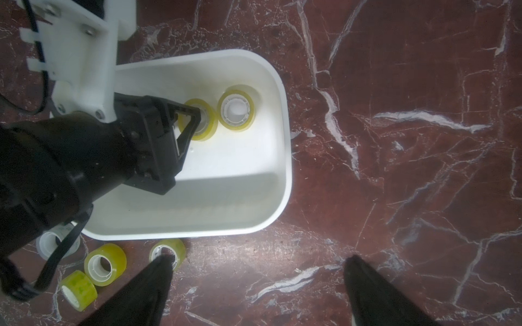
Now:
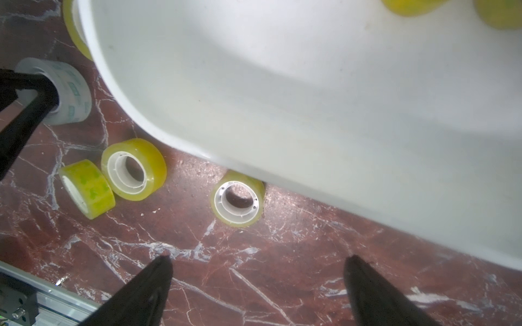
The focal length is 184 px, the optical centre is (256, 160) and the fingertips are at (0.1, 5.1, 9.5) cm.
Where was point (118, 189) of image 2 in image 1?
[97, 281]
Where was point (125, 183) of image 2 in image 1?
[101, 275]
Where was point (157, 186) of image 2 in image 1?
[122, 269]
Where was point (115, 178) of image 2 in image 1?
[94, 274]
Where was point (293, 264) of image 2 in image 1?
[221, 288]
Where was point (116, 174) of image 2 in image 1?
[94, 272]
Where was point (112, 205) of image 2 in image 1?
[95, 296]
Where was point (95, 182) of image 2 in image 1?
[82, 281]
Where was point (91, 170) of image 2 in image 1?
[79, 275]
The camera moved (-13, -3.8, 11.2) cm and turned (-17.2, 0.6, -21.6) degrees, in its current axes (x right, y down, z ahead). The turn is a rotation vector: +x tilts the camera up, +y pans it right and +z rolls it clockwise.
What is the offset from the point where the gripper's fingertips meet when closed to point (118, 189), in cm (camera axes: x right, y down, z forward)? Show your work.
In image 1: (97, 281)
Lens distortion: small, but non-square pixels can throw off triangulation
Estimated depth ≈ 15.8 cm
Right of the camera = (x - centre x) × depth / focal length = (118 - 256) × 15.8 / 184 = -11.8 cm
Down from the camera = (y - centre y) × depth / focal length = (189 - 160) × 15.8 / 184 = 2.5 cm
From the fingertips = (right, down, depth) - fingertips = (-11.8, 2.5, 15.8) - (0.1, 5.1, 9.5) = (-11.9, -2.6, 6.3) cm
If I closed now, would that point be between the fingertips? no
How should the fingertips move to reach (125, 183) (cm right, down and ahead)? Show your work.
In image 1: (101, 275)
Lens distortion: small
Without the rotation = (101, 275) rotated by (17.2, -0.6, 21.6) degrees = (91, 153)
Disparity in x = 91 - 125 = -34 px
Pixels from centre = 91 - 256 = -165 px
Depth = (focal length × move right - pixels from centre × move ahead) / disparity = (184 × (-13) - (-165) × 11.2) / (-34) = (-2392 - (-1848)) / (-34) = -544 / (-34) = 16.0 cm
Right of the camera = (x - centre x) × depth / focal length = (125 - 256) × 16.0 / 184 = -11.4 cm
Down from the camera = (y - centre y) × depth / focal length = (183 - 160) × 16.0 / 184 = 2.0 cm
From the fingertips = (right, down, depth) - fingertips = (-11.4, 2.0, 16.0) - (0.1, 5.1, 9.5) = (-11.5, -3.1, 6.5) cm
If I closed now, would that point be between the fingertips? no
